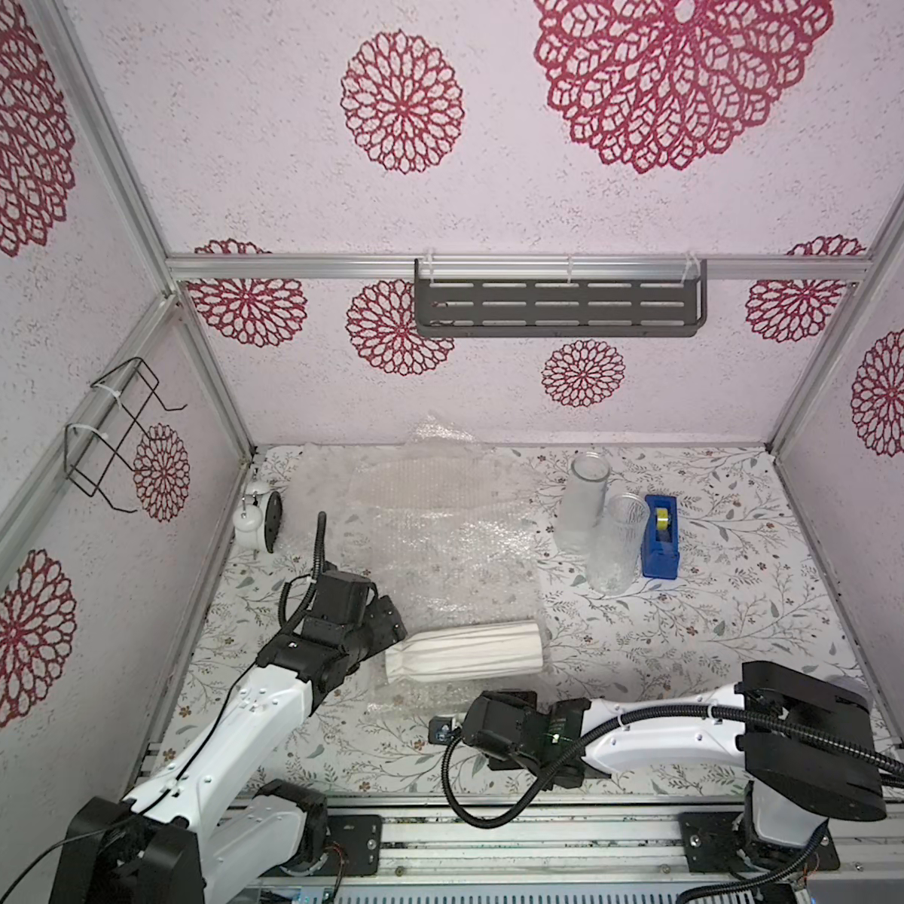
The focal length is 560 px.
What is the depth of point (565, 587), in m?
1.017
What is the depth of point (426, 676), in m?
0.861
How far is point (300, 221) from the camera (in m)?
0.901
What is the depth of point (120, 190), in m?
0.829
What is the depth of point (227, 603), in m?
0.996
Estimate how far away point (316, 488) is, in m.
1.165
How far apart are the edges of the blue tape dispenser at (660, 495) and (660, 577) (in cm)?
15.2
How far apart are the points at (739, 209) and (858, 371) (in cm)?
38.4
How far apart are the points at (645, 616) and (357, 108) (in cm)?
90.3
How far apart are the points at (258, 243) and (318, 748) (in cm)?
81.3
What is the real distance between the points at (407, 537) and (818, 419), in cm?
86.9
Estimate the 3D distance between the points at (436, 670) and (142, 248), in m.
0.815
